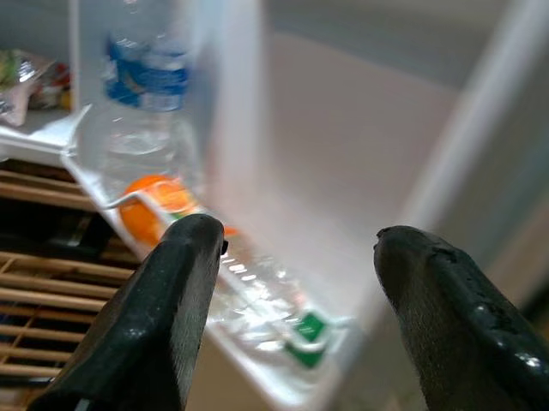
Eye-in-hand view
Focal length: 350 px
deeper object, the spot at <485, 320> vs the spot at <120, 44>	spot at <120, 44>
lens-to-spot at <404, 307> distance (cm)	9
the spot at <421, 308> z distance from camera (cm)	8
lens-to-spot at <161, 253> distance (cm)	7
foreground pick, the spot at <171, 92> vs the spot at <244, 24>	spot at <244, 24>
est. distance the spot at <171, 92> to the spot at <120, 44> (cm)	5
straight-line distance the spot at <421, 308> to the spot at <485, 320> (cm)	2
